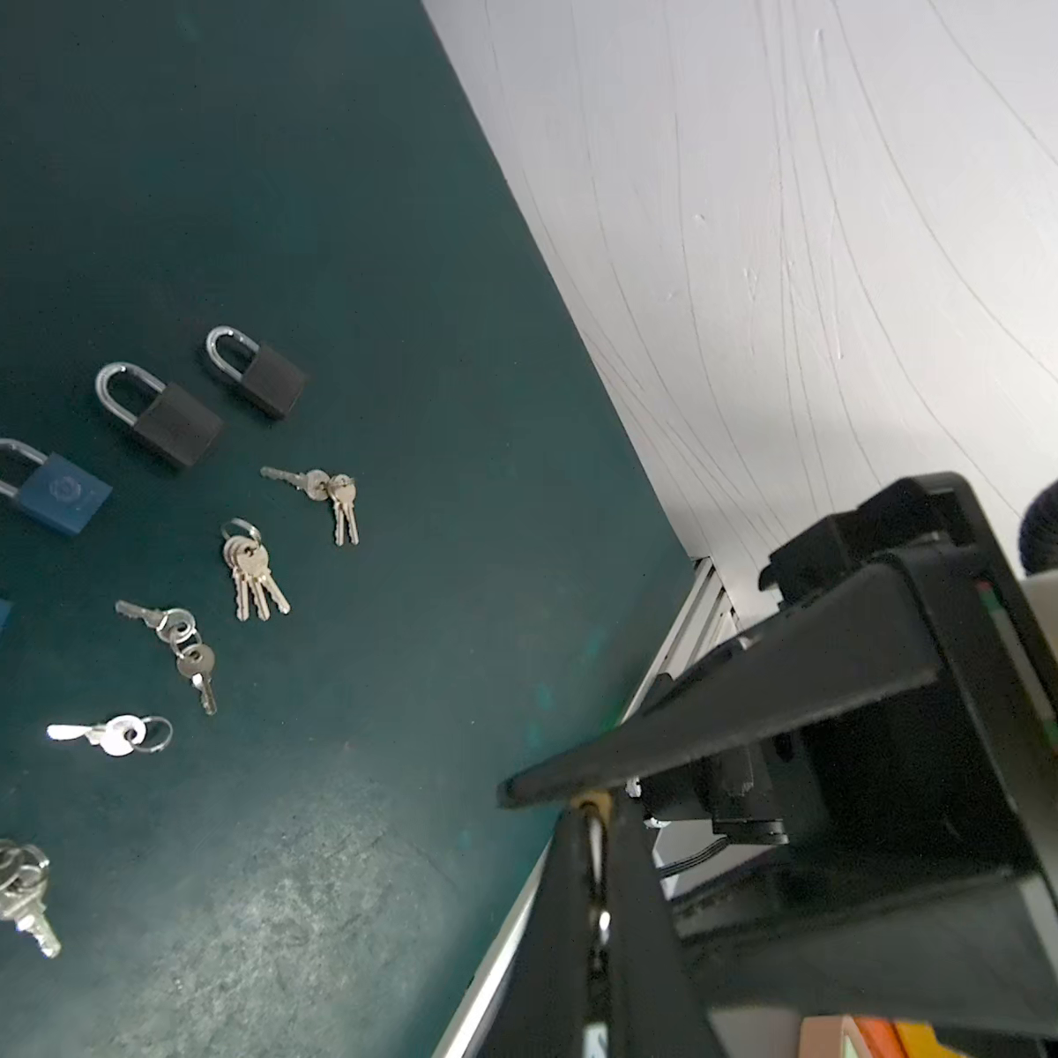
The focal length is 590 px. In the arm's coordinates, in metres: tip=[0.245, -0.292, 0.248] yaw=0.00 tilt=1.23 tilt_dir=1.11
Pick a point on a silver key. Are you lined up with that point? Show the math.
Silver key: pixel (14, 901)
Where the gripper would land if it went straight down: (79, 877)
Offset right in the image: about -0.017 m
Offset up in the image: about -0.007 m
Image right, in the arm's axes = (cos(yaw), sin(yaw)) = (cos(0.00), sin(0.00)) = (1.000, 0.000)
Image up, in the arm's axes = (-sin(yaw), cos(yaw)) = (0.000, 1.000)
Move = offset right * image right + offset up * image up = -0.017 * (1.000, 0.000) + (-0.007) * (0.000, 1.000) = (-0.017, -0.007) m
Target = tip + move = (0.245, -0.292) + (-0.017, -0.007) = (0.228, -0.299) m
Length of the move = sqrt((-0.017)^2 + (-0.007)^2) = 0.018 m
Lined up (within 0.02 m)? 0.018 < 0.02, so yes
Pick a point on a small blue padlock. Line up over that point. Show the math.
Small blue padlock: pixel (62, 494)
Where the gripper would land if it went straight down: (79, 877)
Offset right in the image: about -0.056 m
Offset up in the image: about 0.126 m
Image right, in the arm's axes = (cos(yaw), sin(yaw)) = (cos(0.00), sin(0.00)) = (1.000, 0.000)
Image up, in the arm's axes = (-sin(yaw), cos(yaw)) = (0.000, 1.000)
Move = offset right * image right + offset up * image up = -0.056 * (1.000, 0.000) + 0.126 * (0.000, 1.000) = (-0.056, 0.126) m
Target = tip + move = (0.245, -0.292) + (-0.056, 0.126) = (0.189, -0.166) m
Length of the move = sqrt((-0.056)^2 + 0.126^2) = 0.138 m
Lined up before moving (within 0.02 m)? 0.138 >= 0.02, so no
